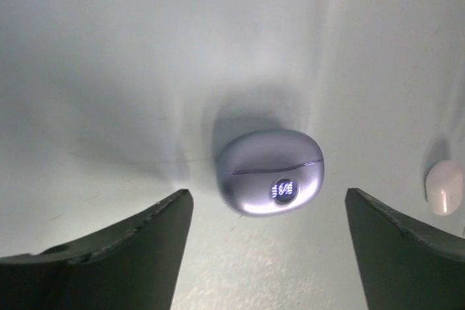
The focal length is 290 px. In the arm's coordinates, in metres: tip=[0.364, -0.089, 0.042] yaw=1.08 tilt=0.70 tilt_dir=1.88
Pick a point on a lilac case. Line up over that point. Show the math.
Lilac case: at (270, 171)
Spot straight below the gripper: (260, 189)
Offset right in the image ~ 0.007 m
Offset up in the image ~ 0.008 m
Image right, in the arm's axes = (cos(yaw), sin(yaw)) = (cos(1.08), sin(1.08)) = (0.471, 0.882)
Image up, in the arm's axes = (-sin(yaw), cos(yaw)) = (-0.882, 0.471)
Move = offset right * image right + offset up * image up = 0.007 * (0.471, 0.882) + 0.008 * (-0.882, 0.471) = (-0.004, 0.010) m
Target = tip + move = (0.364, -0.089) + (-0.004, 0.010) = (0.360, -0.079) m
Distance to move = sqrt((-0.004)**2 + 0.010**2) = 0.011 m
Lined up before moving (within 0.02 m)? 0.011 < 0.02, so yes
